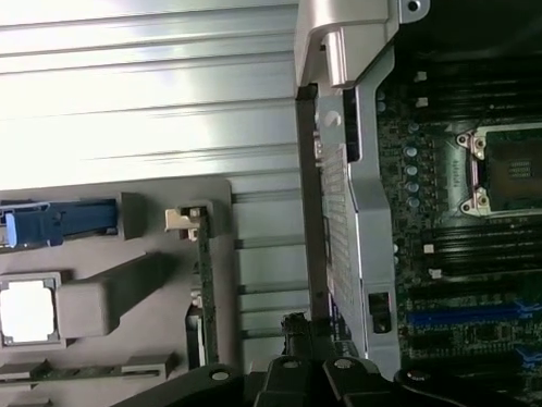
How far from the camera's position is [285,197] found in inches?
14.51

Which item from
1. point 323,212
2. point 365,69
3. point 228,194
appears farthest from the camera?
point 228,194

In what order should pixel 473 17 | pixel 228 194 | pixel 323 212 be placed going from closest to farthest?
pixel 473 17, pixel 323 212, pixel 228 194

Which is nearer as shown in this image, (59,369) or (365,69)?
(365,69)

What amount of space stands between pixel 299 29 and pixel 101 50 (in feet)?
0.662

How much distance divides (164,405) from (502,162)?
340mm

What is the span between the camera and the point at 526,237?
1.133ft

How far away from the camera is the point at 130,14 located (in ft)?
1.211

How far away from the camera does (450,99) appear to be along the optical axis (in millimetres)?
342

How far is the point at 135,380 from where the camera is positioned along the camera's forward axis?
0.366m

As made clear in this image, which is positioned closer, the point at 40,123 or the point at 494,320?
the point at 494,320

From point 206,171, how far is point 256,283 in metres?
0.106

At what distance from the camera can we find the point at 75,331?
0.752 ft

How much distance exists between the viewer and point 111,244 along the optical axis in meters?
0.370

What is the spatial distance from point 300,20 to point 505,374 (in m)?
0.324

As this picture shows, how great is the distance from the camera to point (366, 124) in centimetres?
21.6

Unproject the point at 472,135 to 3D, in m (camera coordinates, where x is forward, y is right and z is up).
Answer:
(0.343, 0.165, 0.055)

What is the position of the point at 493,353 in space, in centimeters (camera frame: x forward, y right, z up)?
(34.9, 18.6, -12.5)

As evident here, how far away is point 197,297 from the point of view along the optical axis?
29.3 centimetres

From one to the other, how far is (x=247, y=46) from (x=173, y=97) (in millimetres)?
77

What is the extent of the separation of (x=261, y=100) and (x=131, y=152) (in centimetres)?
12.1

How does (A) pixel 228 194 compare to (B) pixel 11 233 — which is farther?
(A) pixel 228 194

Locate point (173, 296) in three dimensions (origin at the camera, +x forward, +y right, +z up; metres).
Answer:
(0.370, -0.083, -0.080)
